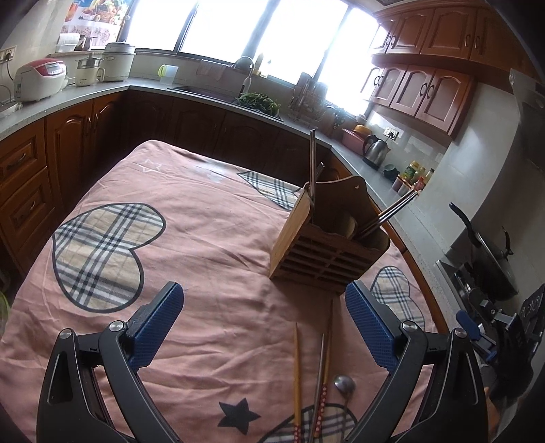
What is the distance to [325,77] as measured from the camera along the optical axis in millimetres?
1576

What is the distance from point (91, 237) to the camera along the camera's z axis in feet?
0.754

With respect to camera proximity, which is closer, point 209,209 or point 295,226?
point 295,226

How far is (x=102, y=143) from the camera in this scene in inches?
37.16

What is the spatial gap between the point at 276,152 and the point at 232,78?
800mm

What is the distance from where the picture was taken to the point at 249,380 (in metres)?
0.184

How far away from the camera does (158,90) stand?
3.231 feet

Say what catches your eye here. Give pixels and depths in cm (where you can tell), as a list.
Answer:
- wooden utensil holder (326, 245): 27.4 cm
- rice cooker (39, 78)
- stove (463, 284)
- metal spoon (344, 385): 20.3 cm
- kettle (374, 155): 131.9 cm

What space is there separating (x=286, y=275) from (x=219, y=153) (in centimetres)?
115.9

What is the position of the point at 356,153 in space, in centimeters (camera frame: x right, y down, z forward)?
(75.4, -55.8, 150.1)

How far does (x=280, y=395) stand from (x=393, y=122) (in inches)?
77.42

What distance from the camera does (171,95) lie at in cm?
102.0

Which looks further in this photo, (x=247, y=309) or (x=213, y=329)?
(x=247, y=309)

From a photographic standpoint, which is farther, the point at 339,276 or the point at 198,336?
the point at 339,276

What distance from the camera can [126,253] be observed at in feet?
0.788

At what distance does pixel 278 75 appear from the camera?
156.0 centimetres

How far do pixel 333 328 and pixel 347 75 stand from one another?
216.0 centimetres

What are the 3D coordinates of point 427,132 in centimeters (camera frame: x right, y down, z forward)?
(106.5, -58.3, 94.1)
